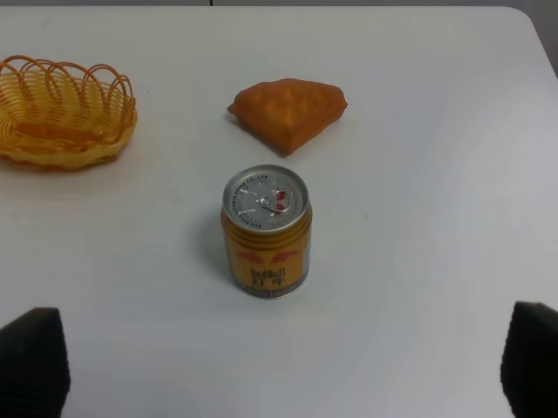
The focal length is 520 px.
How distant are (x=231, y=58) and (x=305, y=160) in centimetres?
17.5

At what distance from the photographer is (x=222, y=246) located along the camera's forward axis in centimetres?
43.9

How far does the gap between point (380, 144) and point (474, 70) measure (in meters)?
0.16

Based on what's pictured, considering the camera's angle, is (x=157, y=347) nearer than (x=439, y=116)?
Yes

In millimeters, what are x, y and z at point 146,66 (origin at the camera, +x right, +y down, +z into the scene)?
(-145, -162, 587)

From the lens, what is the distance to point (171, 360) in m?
0.38

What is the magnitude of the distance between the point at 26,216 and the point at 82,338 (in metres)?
0.14

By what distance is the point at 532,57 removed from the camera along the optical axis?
0.59 meters

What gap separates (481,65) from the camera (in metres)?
0.58

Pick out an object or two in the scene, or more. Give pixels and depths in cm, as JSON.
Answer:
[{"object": "bakery", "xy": [288, 112], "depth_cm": 48.7}, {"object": "gold drink can", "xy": [266, 230], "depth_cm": 34.7}, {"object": "basket", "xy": [65, 144], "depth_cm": 49.8}]

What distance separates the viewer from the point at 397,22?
0.63m

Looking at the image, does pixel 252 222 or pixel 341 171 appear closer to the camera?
pixel 252 222

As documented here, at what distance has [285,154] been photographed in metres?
0.50

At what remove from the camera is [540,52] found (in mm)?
594

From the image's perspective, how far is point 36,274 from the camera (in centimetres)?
42.4

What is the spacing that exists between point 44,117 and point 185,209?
175 millimetres

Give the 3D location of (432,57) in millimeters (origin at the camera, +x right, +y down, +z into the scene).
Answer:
(173, -174, 591)
